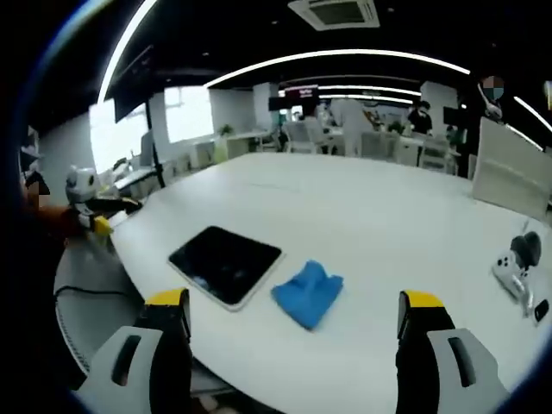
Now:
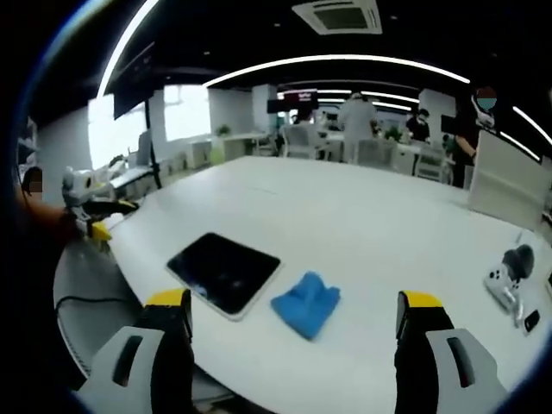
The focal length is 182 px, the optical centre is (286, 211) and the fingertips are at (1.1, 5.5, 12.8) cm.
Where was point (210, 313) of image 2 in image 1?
[209, 304]
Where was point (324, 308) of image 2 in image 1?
[326, 297]
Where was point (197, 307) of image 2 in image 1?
[196, 301]
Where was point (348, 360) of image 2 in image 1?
[351, 352]
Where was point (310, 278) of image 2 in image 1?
[311, 267]
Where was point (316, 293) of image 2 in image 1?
[317, 282]
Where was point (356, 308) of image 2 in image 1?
[359, 297]
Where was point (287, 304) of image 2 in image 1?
[287, 293]
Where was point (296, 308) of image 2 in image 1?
[296, 297]
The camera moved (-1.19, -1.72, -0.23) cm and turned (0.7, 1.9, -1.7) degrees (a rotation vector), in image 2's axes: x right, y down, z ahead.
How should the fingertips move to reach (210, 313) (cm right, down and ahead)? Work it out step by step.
Match in image 1: (209, 304)
Lens distortion: too large to triangulate
Estimated depth ≈ 24.9 cm
Right of the camera ≈ -12.7 cm
Down from the camera ≈ 17.0 cm
From the fingertips = (right, down, depth) - fingertips = (-12.7, 17.0, 24.9) - (1.1, 5.5, 12.8) = (-13.8, 11.5, 12.1) cm
Is that point where the fingertips would close? no
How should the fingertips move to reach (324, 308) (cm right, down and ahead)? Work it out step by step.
Match in image 1: (326, 297)
Lens distortion: too large to triangulate
Estimated depth ≈ 24.9 cm
Right of the camera ≈ 5.9 cm
Down from the camera ≈ 15.0 cm
From the fingertips = (right, down, depth) - fingertips = (5.9, 15.0, 24.9) - (1.1, 5.5, 12.8) = (4.8, 9.5, 12.1) cm
Is that point where the fingertips would close? no
